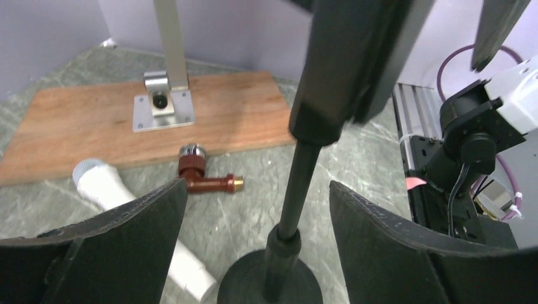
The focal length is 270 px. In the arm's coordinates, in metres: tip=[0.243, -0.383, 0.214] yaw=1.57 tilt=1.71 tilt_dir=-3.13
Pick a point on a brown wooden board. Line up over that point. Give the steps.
Brown wooden board: at (75, 128)
Going straight down, the gripper lands: below the picture
Gap right in the picture ≈ -0.296 m
Gap up in the picture ≈ 0.242 m
Picture right, in the arm's axes = (cos(yaw), sin(yaw)) = (cos(1.57), sin(1.57)) = (0.001, 1.000)
Picture up, in the arm's axes = (-sin(yaw), cos(yaw)) = (-1.000, 0.001)
Move = gap right × picture right + gap up × picture up = -0.296 × (0.001, 1.000) + 0.242 × (-1.000, 0.001) = (-0.242, -0.296) m
Goal = tip + move = (0.243, -0.383) + (-0.242, -0.296) = (0.001, -0.679) m
Length of the move = √((-0.242)² + (-0.296)²) = 0.382 m
Lined up before the move (within 0.02 m)? 0.382 ≥ 0.02, so no
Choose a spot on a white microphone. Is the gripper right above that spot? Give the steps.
White microphone: at (96, 177)
Going straight down, the gripper lands: below the picture
Gap right in the picture ≈ -0.198 m
Gap up in the picture ≈ 0.120 m
Picture right, in the arm's axes = (cos(yaw), sin(yaw)) = (cos(1.57), sin(1.57)) = (0.001, 1.000)
Picture up, in the arm's axes = (-sin(yaw), cos(yaw)) = (-1.000, 0.001)
Move = gap right × picture right + gap up × picture up = -0.198 × (0.001, 1.000) + 0.120 × (-1.000, 0.001) = (-0.120, -0.198) m
Goal = tip + move = (0.243, -0.383) + (-0.120, -0.198) = (0.123, -0.581) m
Length of the move = √((-0.120)² + (-0.198)²) = 0.232 m
Lined up (within 0.02 m)? 0.232 ≥ 0.02, so no
